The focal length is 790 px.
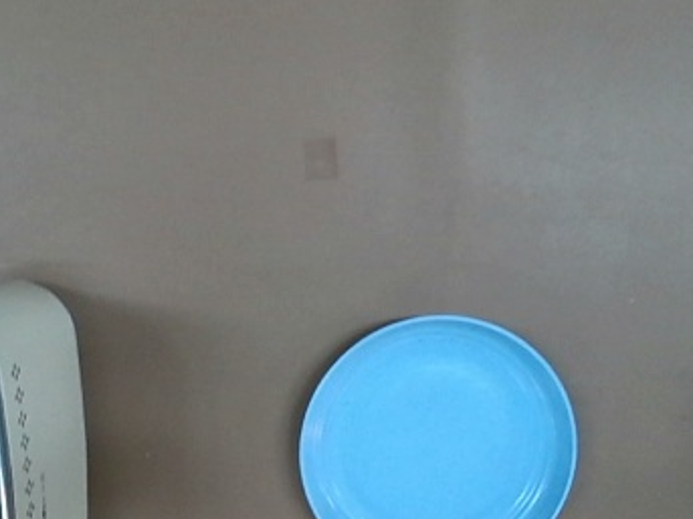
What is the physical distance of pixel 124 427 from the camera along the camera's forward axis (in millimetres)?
560

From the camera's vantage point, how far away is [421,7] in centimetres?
57.3

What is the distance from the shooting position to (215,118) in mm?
561

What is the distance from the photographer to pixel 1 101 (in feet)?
1.792

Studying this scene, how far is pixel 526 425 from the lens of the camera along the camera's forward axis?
0.579m

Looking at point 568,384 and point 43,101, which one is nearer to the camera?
point 43,101

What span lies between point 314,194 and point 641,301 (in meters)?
0.252

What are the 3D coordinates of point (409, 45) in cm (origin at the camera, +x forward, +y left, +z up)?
(57.3, -4.2, 14.8)

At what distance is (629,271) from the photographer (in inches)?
23.37

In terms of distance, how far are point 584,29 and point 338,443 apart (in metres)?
0.339

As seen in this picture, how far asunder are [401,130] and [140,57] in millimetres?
190

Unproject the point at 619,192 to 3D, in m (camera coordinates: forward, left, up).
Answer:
(0.591, -0.193, 0.046)

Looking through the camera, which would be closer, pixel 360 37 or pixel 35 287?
pixel 35 287

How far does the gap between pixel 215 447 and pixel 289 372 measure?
0.079 m

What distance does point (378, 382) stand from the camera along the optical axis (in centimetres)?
57.0

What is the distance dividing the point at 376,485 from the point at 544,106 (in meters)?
0.298

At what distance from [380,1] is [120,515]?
41.8 cm

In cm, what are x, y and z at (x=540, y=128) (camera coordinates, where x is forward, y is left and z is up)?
(58.3, -13.5, 9.1)

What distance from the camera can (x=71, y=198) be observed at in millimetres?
553

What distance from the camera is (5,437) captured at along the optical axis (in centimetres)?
38.3

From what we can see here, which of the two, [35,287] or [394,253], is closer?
[35,287]
